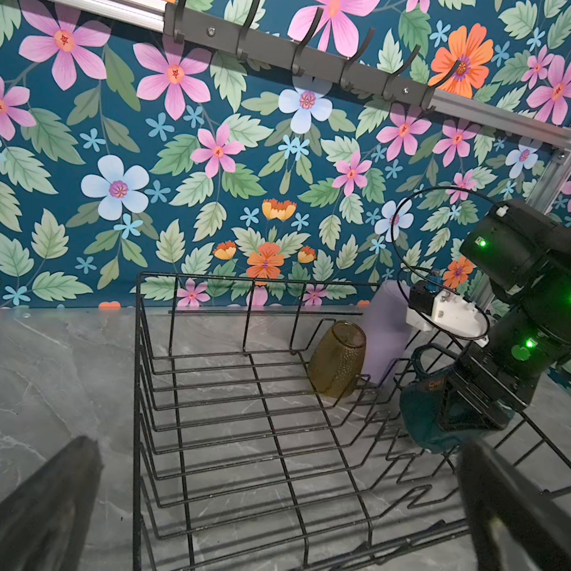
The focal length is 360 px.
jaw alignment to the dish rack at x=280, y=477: 0.5cm right, 32.0cm down
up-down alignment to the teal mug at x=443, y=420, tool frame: 24.7cm down
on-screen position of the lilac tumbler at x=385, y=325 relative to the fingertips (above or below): Above
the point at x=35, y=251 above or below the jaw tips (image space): Above
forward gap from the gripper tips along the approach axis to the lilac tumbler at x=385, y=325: 35.1cm
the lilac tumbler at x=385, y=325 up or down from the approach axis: Down
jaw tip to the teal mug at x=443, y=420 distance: 37.4cm
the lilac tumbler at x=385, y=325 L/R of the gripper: Right
